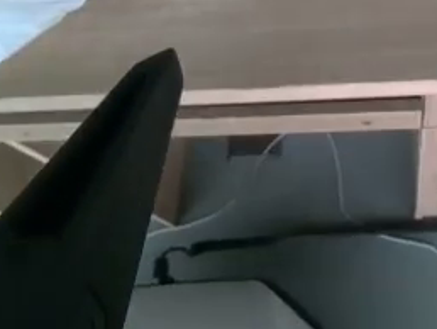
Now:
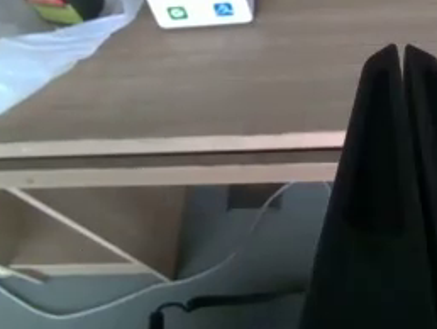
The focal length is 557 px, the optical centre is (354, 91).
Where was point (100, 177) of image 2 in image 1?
hidden
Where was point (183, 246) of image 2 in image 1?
[185, 193]
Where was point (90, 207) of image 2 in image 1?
hidden
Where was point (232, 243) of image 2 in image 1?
[233, 189]
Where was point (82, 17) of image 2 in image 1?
out of view
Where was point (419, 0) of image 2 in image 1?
out of view
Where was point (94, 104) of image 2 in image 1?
[85, 58]
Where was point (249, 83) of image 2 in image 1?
[244, 35]
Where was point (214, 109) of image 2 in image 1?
[208, 62]
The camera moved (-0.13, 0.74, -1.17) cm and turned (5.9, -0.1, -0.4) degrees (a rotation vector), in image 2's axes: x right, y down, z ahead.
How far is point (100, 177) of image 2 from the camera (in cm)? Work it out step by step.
Match in image 1: hidden, so can't triangulate
Depth by eye ≈ 59.7 cm
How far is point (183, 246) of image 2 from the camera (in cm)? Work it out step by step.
Match in image 1: (185, 193)
Lens distortion: small
Without the rotation = (185, 193) rotated by (-5.9, 0.1, 0.4) degrees = (181, 252)
Shift in y = 252 - 246 = 6 px, too small to triangulate
Depth by eye ≈ 114.2 cm
